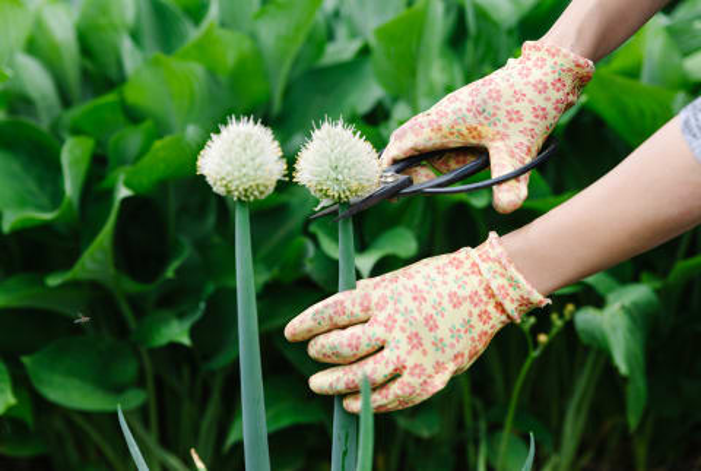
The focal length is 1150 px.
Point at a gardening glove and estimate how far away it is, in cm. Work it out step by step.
Pixel: (414, 326)
Opposite edges: (311, 376), (525, 280)
Apparent size = √((525 - 311)² + (376 - 280)²) = 235 px
Actual size ≈ 17.9 cm
Depth = focal length × actual size / apparent size = 1150 × 17.9 / 235 = 87.6 cm
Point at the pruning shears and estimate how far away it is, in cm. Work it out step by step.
Pixel: (434, 185)
Opposite edges: (311, 217), (557, 147)
Apparent size = √((557 - 311)² + (217 - 147)²) = 256 px
Actual size ≈ 20.2 cm
Depth = focal length × actual size / apparent size = 1150 × 20.2 / 256 = 90.7 cm
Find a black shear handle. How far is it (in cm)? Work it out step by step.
Pixel: (489, 182)
Opposite edges: (399, 195), (557, 148)
Apparent size = √((557 - 399)² + (195 - 148)²) = 165 px
Actual size ≈ 13.9 cm
Depth = focal length × actual size / apparent size = 1150 × 13.9 / 165 = 96.9 cm
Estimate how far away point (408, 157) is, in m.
0.997
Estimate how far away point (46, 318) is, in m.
1.463
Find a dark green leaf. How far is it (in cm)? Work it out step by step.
Pixel: (86, 373)
Opposite edges: (25, 364), (142, 389)
Apparent size = √((142 - 25)² + (389 - 364)²) = 120 px
Actual size ≈ 14.0 cm
Depth = focal length × actual size / apparent size = 1150 × 14.0 / 120 = 134.2 cm
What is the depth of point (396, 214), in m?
1.352
